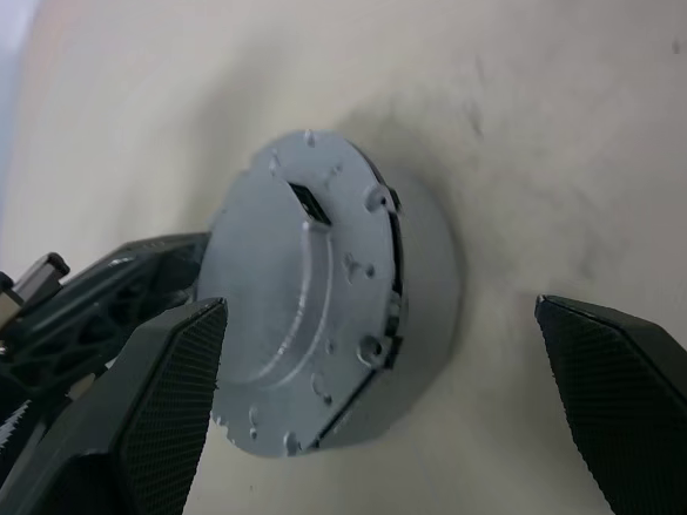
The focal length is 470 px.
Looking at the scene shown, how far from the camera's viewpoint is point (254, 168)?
0.458 ft

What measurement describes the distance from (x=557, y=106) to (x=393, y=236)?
5.4 centimetres

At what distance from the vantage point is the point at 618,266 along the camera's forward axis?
0.099 meters

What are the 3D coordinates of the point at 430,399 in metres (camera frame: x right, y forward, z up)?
(0.023, 0.123, -0.038)

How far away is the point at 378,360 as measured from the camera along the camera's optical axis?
9.5cm

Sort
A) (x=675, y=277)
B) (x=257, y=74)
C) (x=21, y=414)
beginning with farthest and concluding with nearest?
(x=257, y=74), (x=21, y=414), (x=675, y=277)

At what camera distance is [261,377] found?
0.113 metres

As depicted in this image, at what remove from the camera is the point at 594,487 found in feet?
0.306

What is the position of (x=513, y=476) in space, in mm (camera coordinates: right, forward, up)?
(38, 104, -49)

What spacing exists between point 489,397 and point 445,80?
9.0 cm

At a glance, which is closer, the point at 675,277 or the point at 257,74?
the point at 675,277

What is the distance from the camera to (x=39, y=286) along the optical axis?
15.6 centimetres

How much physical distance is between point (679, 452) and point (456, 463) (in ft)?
0.197

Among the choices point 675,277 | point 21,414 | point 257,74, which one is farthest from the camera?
point 257,74

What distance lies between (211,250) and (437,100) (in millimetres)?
82

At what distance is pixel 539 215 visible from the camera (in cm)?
11.2

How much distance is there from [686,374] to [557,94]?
0.073m

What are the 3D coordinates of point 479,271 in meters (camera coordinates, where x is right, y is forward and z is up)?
(0.035, 0.120, -0.004)

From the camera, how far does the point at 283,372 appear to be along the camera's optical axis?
112 mm

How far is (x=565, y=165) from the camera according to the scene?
110 millimetres

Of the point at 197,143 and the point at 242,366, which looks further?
the point at 197,143

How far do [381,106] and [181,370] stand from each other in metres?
0.113

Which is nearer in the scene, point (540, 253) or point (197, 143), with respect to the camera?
point (540, 253)
